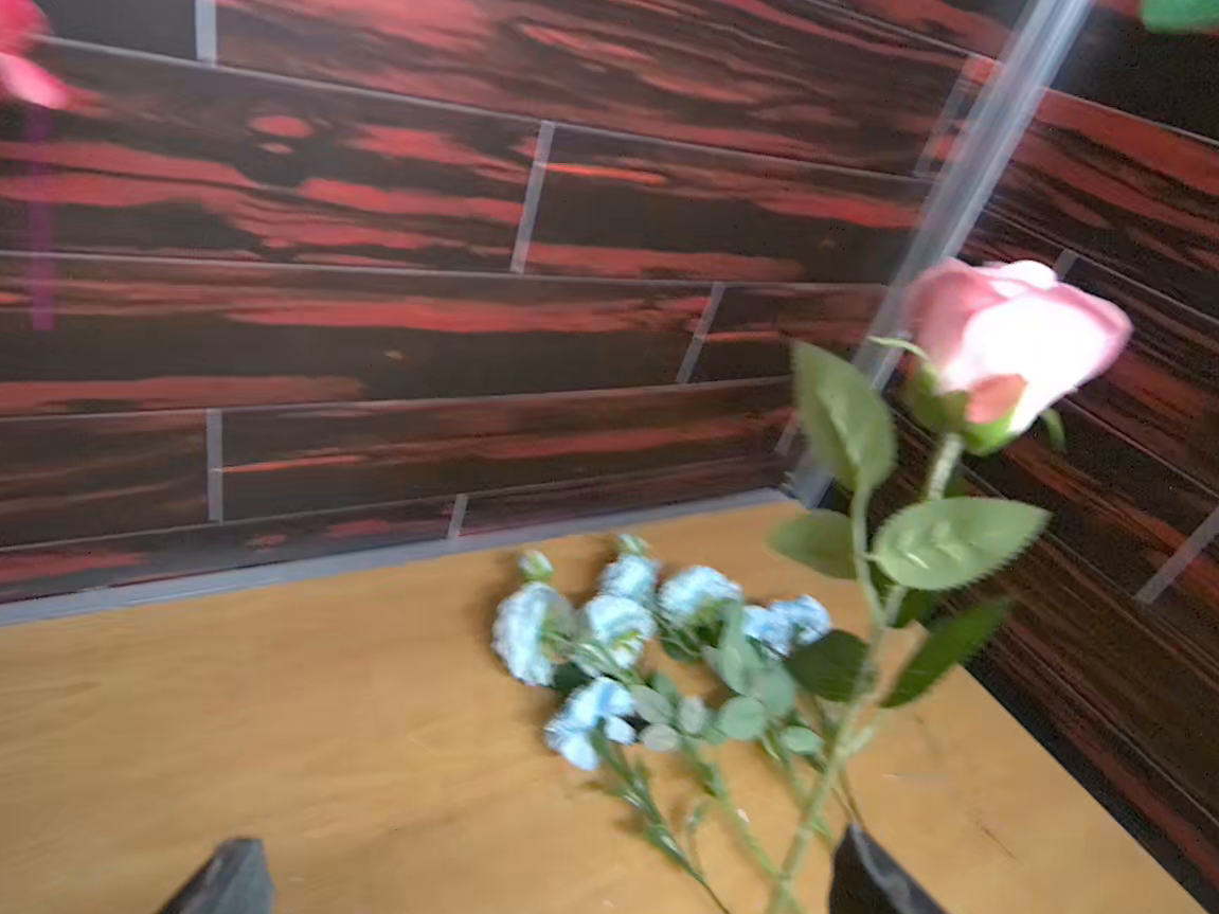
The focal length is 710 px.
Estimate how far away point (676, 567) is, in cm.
76.8
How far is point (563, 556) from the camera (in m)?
0.74
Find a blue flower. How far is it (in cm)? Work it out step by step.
Location: (595, 706)
Endpoints: (555, 750), (632, 697)
Size in the image = √((632 - 555)² + (750 - 697)²) = 93 px
Actual size ≈ 6.9 cm
Distance from the camera = focal length · actual size / size in the image = 710 · 6.9 / 93 = 52.7 cm
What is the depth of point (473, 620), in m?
0.64
